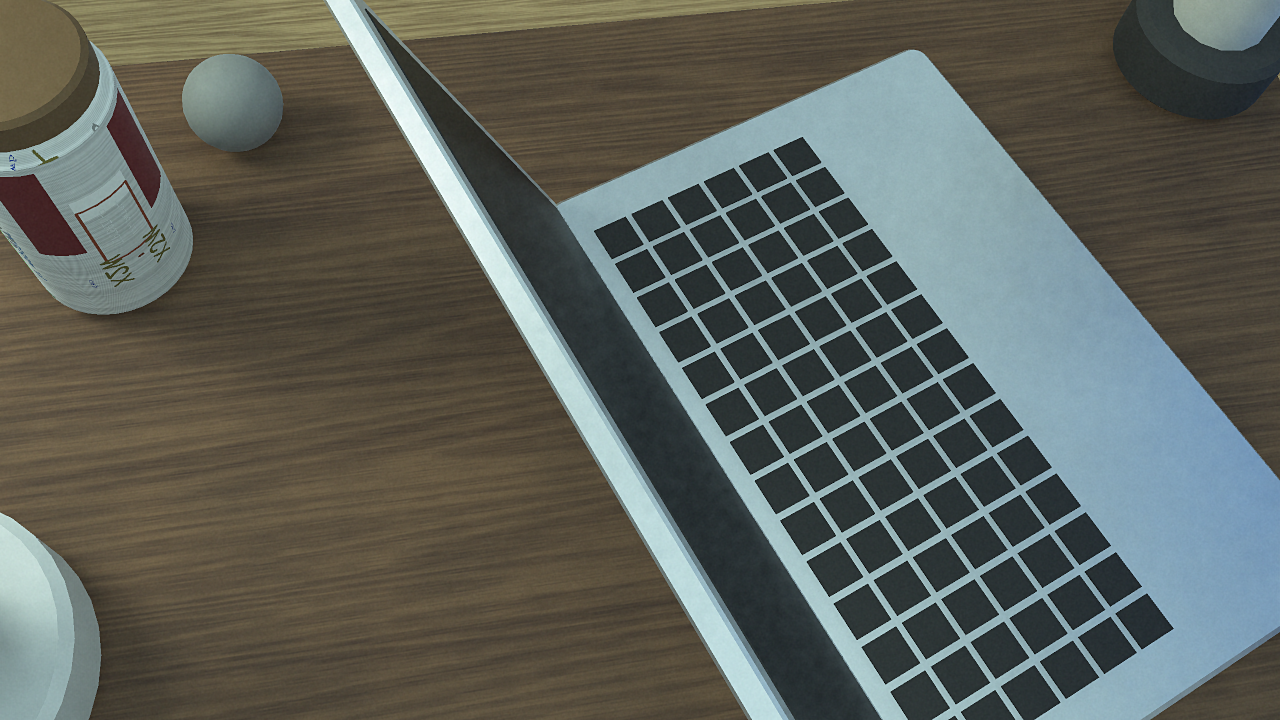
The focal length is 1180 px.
The extra depth of the ball at x=232, y=102 over the point at x=428, y=703 is 7 cm.
Relative to the camera, the laptop at x=873, y=406 sits at a depth of 49 cm.
Measured from the camera, the farther of the point at x=645, y=393 and the point at x=823, y=4 is the point at x=823, y=4.
In camera coordinates, the point at x=811, y=410 has a depth of 49 cm.
The direct distance between the point at x=645, y=393 and the ball at x=232, y=102 works out to 24 cm.
From the camera's viewpoint, the farther of the point at x=1016, y=317 and the point at x=662, y=389 is the point at x=1016, y=317.
The 3D distance between the laptop at x=873, y=406 and the point at x=662, y=389 comes to 10 cm.
Relative to the camera, the point at x=192, y=212 sits at a depth of 53 cm.
